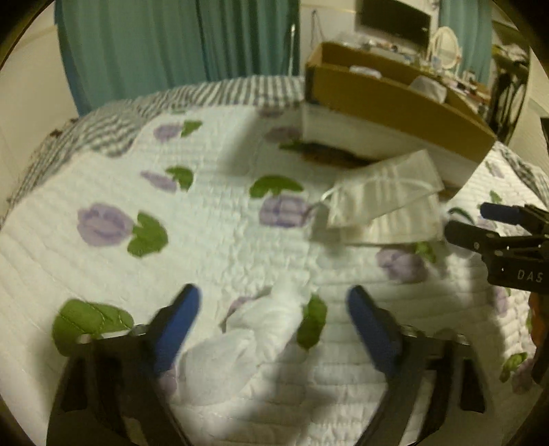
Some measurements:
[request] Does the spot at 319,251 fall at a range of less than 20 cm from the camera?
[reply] Yes
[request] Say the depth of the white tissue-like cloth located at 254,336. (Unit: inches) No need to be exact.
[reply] 4 in
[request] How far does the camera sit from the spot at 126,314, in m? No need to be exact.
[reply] 0.09 m
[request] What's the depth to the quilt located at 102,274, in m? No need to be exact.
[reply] 0.09 m
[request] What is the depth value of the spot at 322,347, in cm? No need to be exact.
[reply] 12 cm
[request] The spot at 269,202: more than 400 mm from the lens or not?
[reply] No
